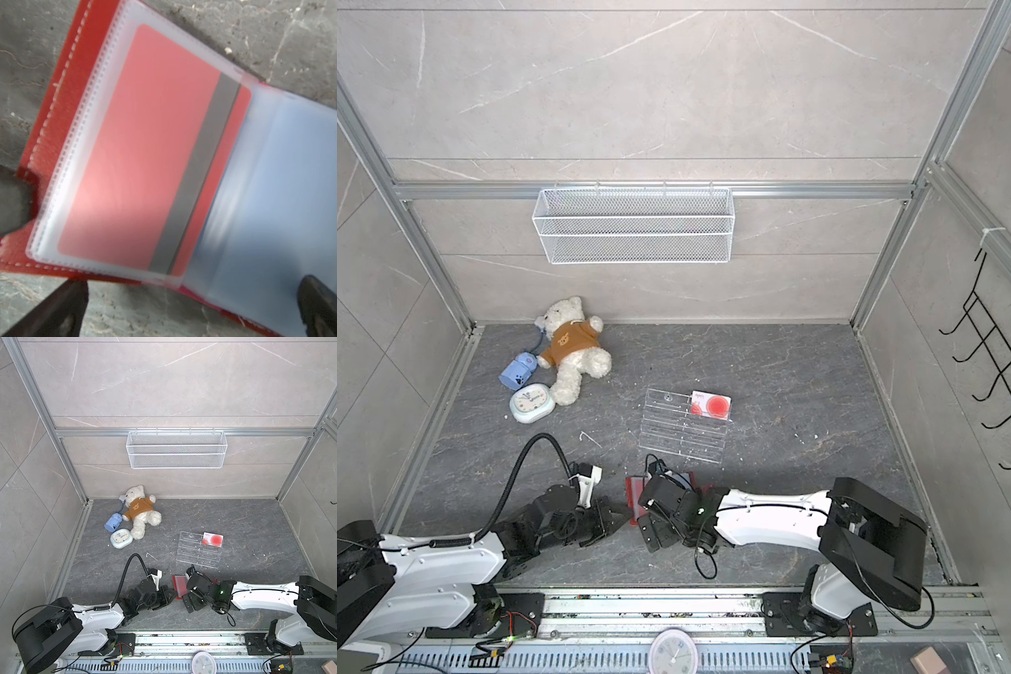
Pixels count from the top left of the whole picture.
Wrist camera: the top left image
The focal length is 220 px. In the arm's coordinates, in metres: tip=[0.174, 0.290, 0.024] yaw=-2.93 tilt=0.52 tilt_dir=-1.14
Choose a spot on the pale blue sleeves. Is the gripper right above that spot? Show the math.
Pale blue sleeves: pixel (300, 185)
Spot straight below the gripper: (193, 278)
Gap right in the image ≈ 0.048 m
Gap up in the image ≈ 0.041 m
Image right, in the arm's axes = (cos(yaw), sin(yaw)) = (cos(-2.93), sin(-2.93)) = (-0.978, -0.210)
Image up, in the arm's axes = (-sin(yaw), cos(yaw)) = (0.210, -0.978)
Move = gap right * image right + gap up * image up = 0.048 * (-0.978, -0.210) + 0.041 * (0.210, -0.978) = (-0.038, -0.050) m
New position = tip + move = (0.174, 0.290) + (-0.038, -0.050) = (0.136, 0.240) m
Distance to move = sqrt((-0.038)^2 + (-0.050)^2) = 0.063 m
Lined up (within 0.02 m)? 0.063 >= 0.02, so no
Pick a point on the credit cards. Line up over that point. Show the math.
Credit cards: pixel (153, 148)
Spot straight below the gripper: (193, 278)
Gap right in the image ≈ -0.014 m
Gap up in the image ≈ 0.055 m
Image right, in the arm's axes = (cos(yaw), sin(yaw)) = (cos(-2.93), sin(-2.93)) = (-0.978, -0.210)
Image up, in the arm's axes = (-sin(yaw), cos(yaw)) = (0.210, -0.978)
Move = gap right * image right + gap up * image up = -0.014 * (-0.978, -0.210) + 0.055 * (0.210, -0.978) = (0.025, -0.051) m
New position = tip + move = (0.174, 0.290) + (0.025, -0.051) = (0.199, 0.239) m
Distance to move = sqrt(0.025^2 + (-0.051)^2) = 0.057 m
Lined up to begin with (within 0.02 m)? 0.057 >= 0.02, so no
